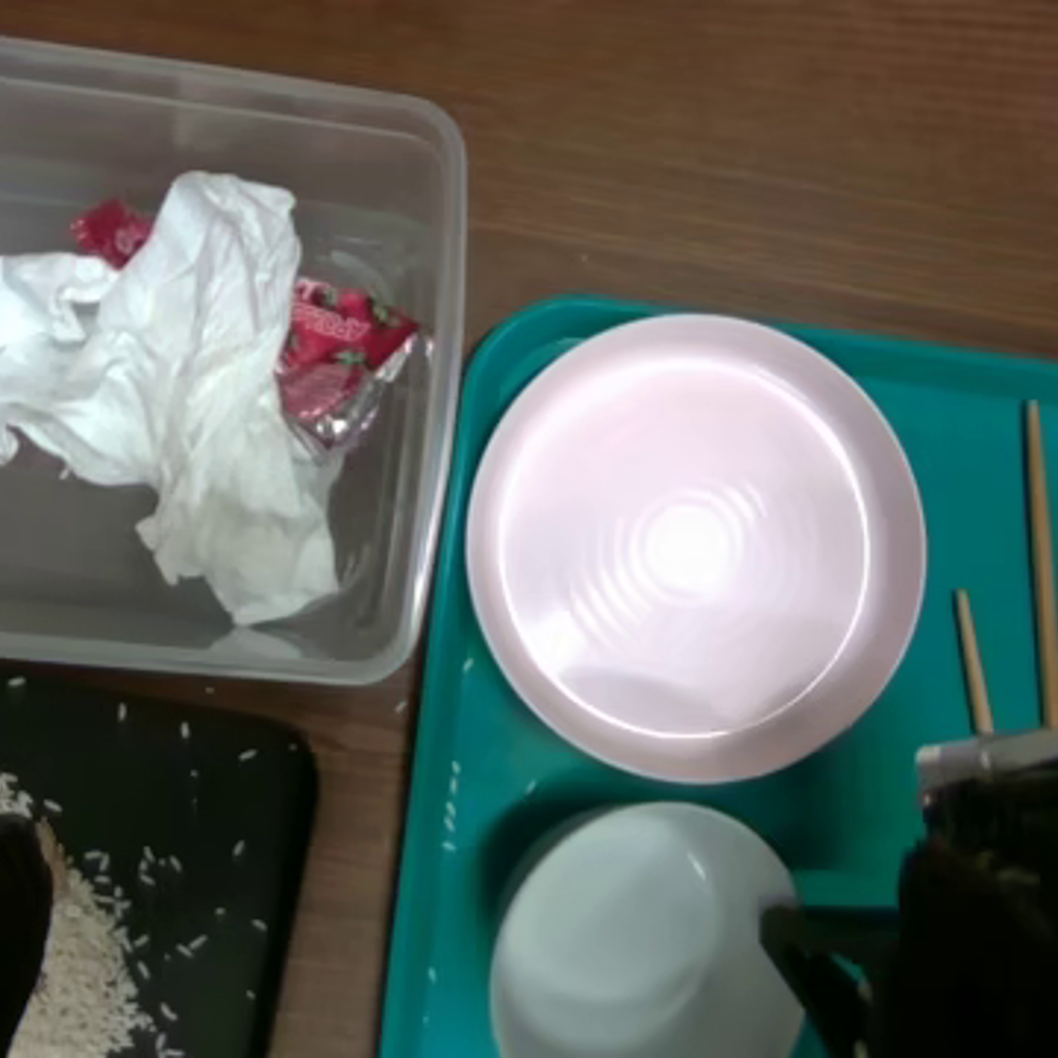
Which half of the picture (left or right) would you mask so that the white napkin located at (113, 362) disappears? left
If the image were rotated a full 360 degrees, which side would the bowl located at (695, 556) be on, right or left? right
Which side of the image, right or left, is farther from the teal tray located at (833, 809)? left
